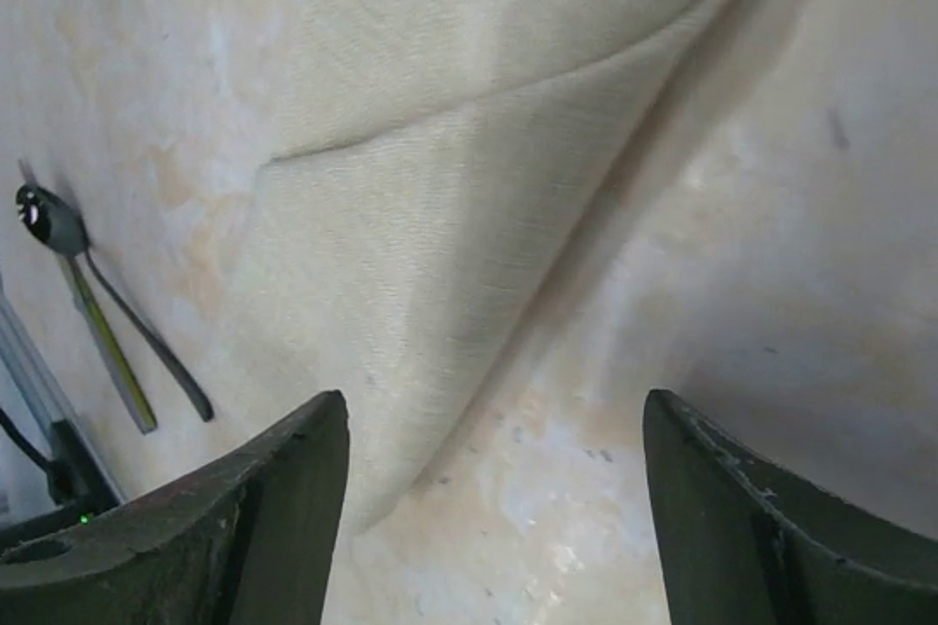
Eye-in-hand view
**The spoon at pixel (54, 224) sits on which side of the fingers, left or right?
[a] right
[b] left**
[b]

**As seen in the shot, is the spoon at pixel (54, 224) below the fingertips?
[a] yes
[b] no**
[b]

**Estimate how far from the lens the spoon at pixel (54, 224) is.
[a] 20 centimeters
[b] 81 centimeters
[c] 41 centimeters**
[c]

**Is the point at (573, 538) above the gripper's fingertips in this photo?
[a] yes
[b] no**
[b]

